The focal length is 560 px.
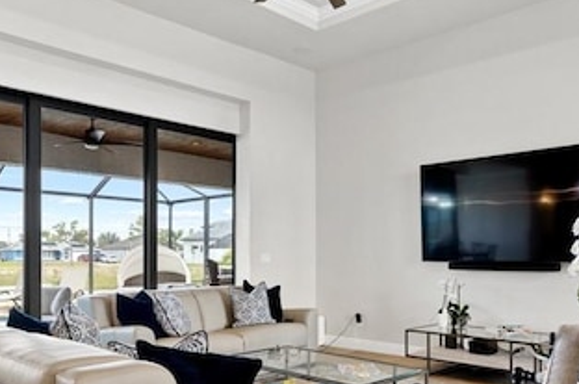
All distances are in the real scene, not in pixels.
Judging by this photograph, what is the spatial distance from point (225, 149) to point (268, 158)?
0.52m

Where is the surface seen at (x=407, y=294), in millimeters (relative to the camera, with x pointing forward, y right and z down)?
(6094, 1326, 1150)

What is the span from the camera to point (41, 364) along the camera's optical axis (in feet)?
5.44

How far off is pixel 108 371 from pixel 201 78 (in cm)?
501

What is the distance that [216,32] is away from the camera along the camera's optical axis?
6230 mm

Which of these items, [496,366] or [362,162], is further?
[362,162]

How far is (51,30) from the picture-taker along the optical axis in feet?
16.8

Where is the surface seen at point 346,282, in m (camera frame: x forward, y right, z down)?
(6.75, 0.70, 1.13)

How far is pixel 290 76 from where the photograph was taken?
7191mm

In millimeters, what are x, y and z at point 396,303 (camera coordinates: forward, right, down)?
(6183, 1220, 1273)

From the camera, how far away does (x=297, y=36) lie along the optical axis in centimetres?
627

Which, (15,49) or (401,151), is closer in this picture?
(15,49)

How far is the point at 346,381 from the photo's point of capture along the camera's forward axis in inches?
121

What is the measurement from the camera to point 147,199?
19.7 ft

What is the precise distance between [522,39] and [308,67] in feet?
8.93

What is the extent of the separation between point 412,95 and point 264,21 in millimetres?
1776

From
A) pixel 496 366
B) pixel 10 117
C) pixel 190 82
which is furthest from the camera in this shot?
pixel 190 82

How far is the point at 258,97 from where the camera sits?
22.3 feet

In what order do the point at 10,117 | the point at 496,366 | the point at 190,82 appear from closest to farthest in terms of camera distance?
the point at 496,366
the point at 10,117
the point at 190,82

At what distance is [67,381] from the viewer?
4.92 feet

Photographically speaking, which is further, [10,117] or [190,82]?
[190,82]

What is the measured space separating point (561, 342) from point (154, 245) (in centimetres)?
485

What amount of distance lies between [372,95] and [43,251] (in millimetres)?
3933
